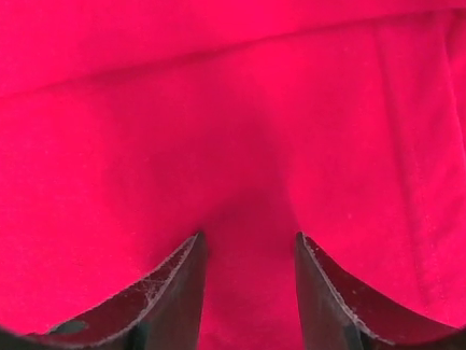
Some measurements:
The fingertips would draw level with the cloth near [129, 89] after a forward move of three centimetres.
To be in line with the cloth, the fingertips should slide four centimetres to the left.
